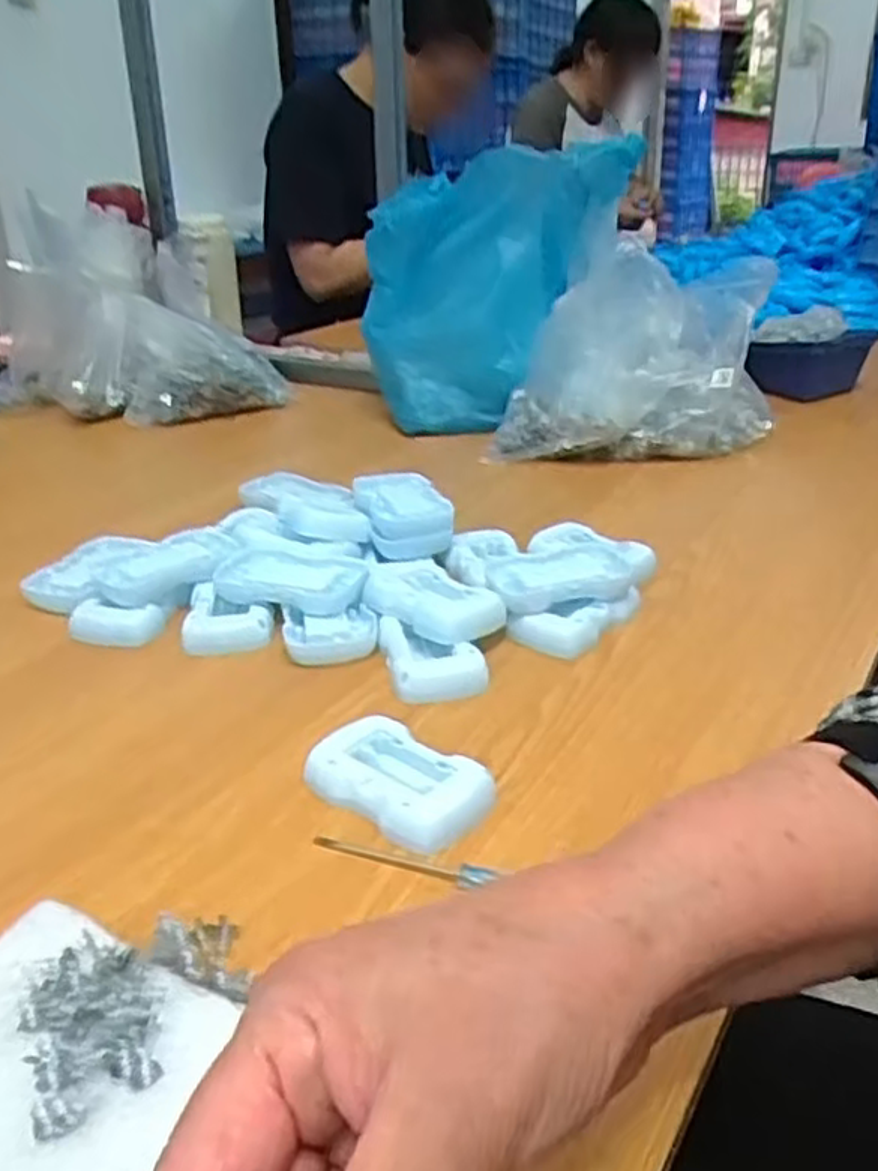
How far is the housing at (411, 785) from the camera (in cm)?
43.8
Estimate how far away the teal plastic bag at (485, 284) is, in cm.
92.7
